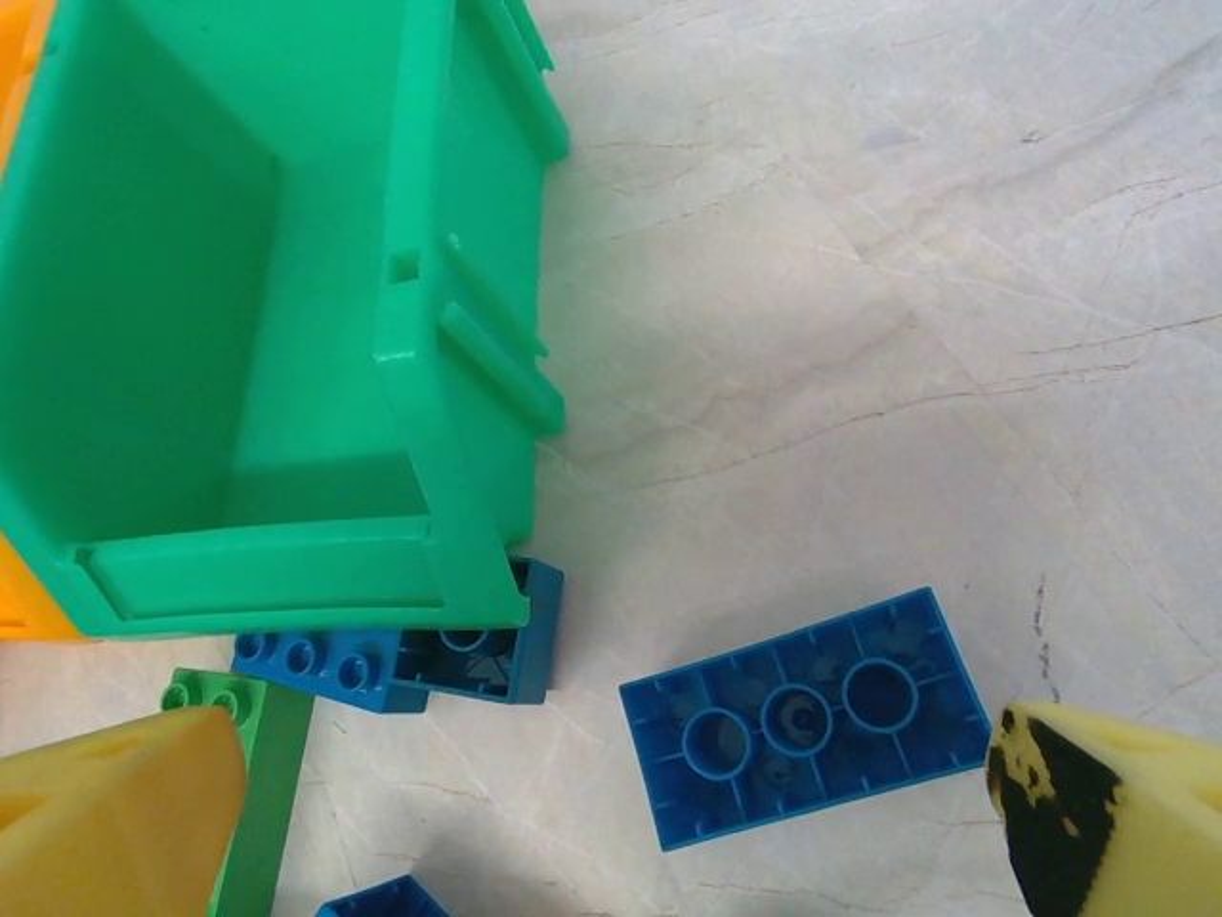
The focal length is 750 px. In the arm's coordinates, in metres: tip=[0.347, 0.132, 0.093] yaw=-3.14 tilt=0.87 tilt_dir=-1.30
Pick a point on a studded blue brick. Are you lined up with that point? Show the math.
Studded blue brick: pixel (846, 707)
Going straight down, the gripper lands at: (704, 745)
Gap right in the image ~ 0.027 m
Gap up in the image ~ 0.007 m
Image right, in the arm's axes = (cos(yaw), sin(yaw)) = (cos(-3.14), sin(-3.14)) = (-1.000, -0.002)
Image up, in the arm's axes = (-sin(yaw), cos(yaw)) = (0.002, -1.000)
Move = gap right * image right + gap up * image up = 0.027 * (-1.000, -0.002) + 0.007 * (0.002, -1.000) = (-0.027, -0.007) m
Target = tip + move = (0.347, 0.132) + (-0.027, -0.007) = (0.320, 0.125) m
Distance to move = sqrt((-0.027)**2 + (-0.007)**2) = 0.028 m
Lined up (within 0.02 m)? 0.028 >= 0.02, so no
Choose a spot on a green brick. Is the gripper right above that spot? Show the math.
Green brick: pixel (270, 711)
Going straight down, the gripper lands at: (704, 745)
Gap right in the image ~ -0.111 m
Gap up in the image ~ 0.009 m
Image right, in the arm's axes = (cos(yaw), sin(yaw)) = (cos(-3.14), sin(-3.14)) = (-1.000, -0.002)
Image up, in the arm's axes = (-sin(yaw), cos(yaw)) = (0.002, -1.000)
Move = gap right * image right + gap up * image up = -0.111 * (-1.000, -0.002) + 0.009 * (0.002, -1.000) = (0.111, -0.009) m
Target = tip + move = (0.347, 0.132) + (0.111, -0.009) = (0.458, 0.123) m
Distance to move = sqrt(0.111**2 + (-0.009)**2) = 0.111 m
Lined up (within 0.02 m)? 0.111 >= 0.02, so no
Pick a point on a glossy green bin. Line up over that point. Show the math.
Glossy green bin: pixel (277, 402)
Going straight down, the gripper lands at: (704, 745)
Gap right in the image ~ -0.132 m
Gap up in the image ~ 0.102 m
Image right, in the arm's axes = (cos(yaw), sin(yaw)) = (cos(-3.14), sin(-3.14)) = (-1.000, -0.002)
Image up, in the arm's axes = (-sin(yaw), cos(yaw)) = (0.002, -1.000)
Move = gap right * image right + gap up * image up = -0.132 * (-1.000, -0.002) + 0.102 * (0.002, -1.000) = (0.132, -0.102) m
Target = tip + move = (0.347, 0.132) + (0.132, -0.102) = (0.479, 0.030) m
Distance to move = sqrt(0.132**2 + (-0.102)**2) = 0.167 m
Already lined up (within 0.02 m)? 0.167 >= 0.02, so no
